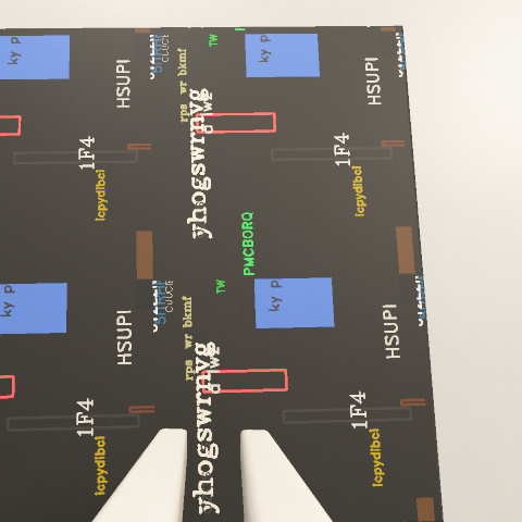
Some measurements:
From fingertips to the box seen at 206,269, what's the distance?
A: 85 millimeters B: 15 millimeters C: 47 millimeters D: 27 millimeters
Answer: C
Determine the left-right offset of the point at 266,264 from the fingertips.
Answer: Right: 13 millimeters.
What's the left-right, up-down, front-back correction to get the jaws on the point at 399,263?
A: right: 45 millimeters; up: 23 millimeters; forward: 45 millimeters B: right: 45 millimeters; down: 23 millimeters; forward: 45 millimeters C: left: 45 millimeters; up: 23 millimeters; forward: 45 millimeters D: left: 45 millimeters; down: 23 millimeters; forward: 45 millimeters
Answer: A
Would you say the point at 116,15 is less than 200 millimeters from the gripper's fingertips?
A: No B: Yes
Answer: B
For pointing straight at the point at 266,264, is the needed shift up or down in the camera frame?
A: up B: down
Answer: A
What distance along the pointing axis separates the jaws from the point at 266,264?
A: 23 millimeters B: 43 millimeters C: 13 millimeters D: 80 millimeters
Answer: B
